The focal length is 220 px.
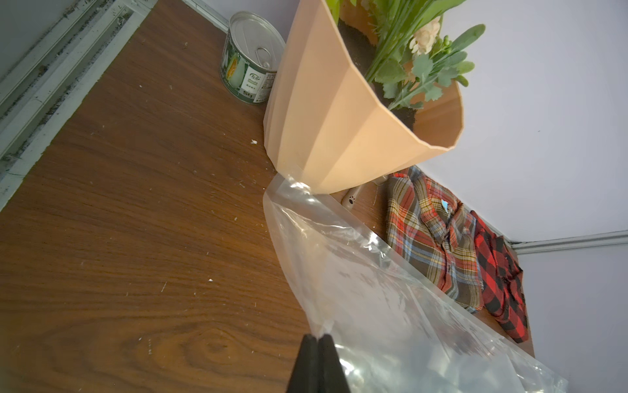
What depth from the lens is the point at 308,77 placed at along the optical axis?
0.588 feet

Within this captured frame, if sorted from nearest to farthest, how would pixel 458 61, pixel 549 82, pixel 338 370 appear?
1. pixel 338 370
2. pixel 458 61
3. pixel 549 82

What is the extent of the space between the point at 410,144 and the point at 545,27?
0.257 meters

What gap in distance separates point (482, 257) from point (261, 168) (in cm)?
55.6

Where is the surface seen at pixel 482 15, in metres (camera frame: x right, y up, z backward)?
(0.199, 0.213, -0.260)

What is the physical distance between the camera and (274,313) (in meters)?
0.262

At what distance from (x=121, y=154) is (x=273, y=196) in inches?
6.42

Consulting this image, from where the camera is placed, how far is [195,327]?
0.713 feet

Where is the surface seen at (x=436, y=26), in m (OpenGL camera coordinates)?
(0.113, 0.157, -0.203)

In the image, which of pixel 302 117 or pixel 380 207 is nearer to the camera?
pixel 302 117

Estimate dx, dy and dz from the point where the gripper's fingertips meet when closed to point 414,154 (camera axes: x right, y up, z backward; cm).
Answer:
(8.9, 9.4, -9.8)

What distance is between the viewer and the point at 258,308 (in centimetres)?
25.4

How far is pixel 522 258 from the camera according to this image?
0.754 meters

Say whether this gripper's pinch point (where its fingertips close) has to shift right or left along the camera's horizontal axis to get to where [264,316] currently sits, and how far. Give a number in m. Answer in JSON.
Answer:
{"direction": "left", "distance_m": 0.058}

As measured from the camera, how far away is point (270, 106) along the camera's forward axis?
0.847 ft

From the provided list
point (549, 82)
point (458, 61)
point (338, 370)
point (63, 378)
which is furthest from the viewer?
point (549, 82)

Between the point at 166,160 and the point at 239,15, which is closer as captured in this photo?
the point at 166,160

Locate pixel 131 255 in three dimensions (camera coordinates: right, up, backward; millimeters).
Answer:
(-171, -41, -206)

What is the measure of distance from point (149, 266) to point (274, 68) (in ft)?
0.841

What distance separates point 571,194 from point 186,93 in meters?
0.771

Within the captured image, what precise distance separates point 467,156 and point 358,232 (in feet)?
0.982

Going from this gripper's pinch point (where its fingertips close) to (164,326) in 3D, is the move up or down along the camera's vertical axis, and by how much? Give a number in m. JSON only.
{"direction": "down", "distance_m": 0.052}

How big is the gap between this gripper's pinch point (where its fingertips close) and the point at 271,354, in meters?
0.193

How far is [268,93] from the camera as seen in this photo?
0.315 metres

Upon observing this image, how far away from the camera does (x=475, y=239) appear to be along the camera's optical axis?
538 mm

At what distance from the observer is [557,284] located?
0.668 m
